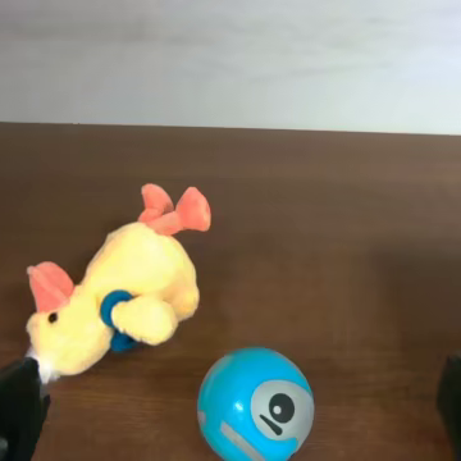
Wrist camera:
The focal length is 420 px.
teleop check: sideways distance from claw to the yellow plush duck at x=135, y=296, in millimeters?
Left: 69 mm

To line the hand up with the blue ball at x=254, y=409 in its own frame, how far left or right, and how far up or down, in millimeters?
Right: 4 mm, down: 81 mm

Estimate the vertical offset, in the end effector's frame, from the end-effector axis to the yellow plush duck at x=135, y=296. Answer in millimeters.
Down: 78 mm

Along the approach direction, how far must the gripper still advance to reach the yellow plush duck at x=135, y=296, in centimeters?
14.4 cm

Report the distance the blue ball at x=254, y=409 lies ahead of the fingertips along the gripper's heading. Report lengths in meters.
0.061 m

